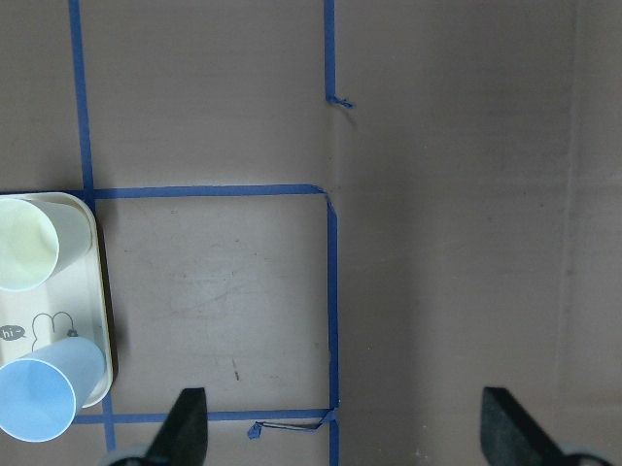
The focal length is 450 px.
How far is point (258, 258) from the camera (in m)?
0.459
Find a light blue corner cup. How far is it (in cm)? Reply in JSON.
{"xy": [46, 385], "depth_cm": 44.8}
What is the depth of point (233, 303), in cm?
46.6
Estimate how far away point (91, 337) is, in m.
0.469
